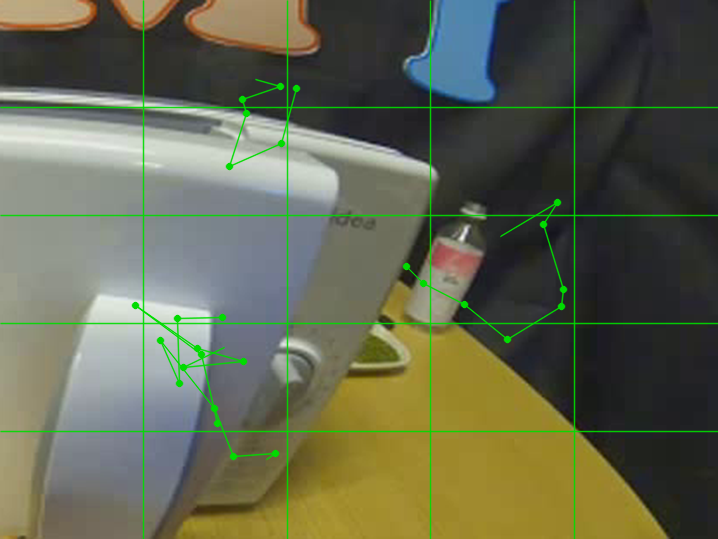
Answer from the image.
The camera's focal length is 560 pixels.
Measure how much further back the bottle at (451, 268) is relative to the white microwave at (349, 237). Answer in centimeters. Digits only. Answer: 41.2
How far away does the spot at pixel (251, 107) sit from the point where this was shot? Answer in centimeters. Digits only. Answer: 56.7
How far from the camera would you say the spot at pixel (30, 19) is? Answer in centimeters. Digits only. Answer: 41.2
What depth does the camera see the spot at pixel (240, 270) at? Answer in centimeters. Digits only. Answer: 8.7
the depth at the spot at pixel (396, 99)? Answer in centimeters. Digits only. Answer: 65.3
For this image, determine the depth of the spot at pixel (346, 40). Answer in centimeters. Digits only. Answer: 58.5
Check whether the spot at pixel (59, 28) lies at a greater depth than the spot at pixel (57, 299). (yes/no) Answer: yes
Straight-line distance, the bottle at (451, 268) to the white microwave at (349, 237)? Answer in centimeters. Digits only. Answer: 42.5
